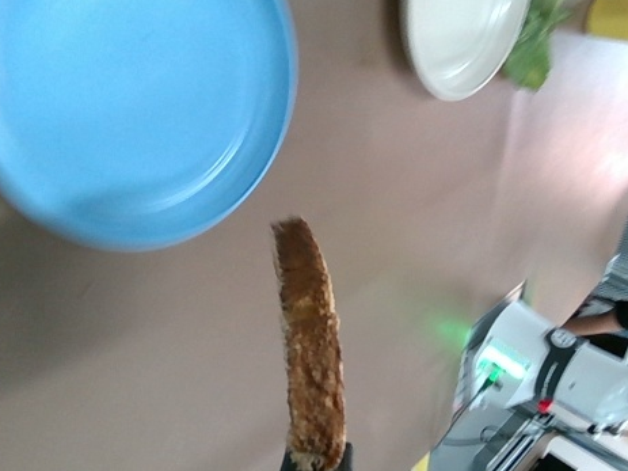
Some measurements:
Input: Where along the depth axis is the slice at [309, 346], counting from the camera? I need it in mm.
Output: About 138 mm
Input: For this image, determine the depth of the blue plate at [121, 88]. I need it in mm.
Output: About 327 mm
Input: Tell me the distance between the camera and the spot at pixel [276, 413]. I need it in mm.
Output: About 568 mm
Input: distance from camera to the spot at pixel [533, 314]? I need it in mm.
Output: About 920 mm
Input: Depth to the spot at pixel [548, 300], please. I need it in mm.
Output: About 1164 mm
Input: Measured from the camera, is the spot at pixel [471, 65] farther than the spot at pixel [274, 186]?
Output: Yes
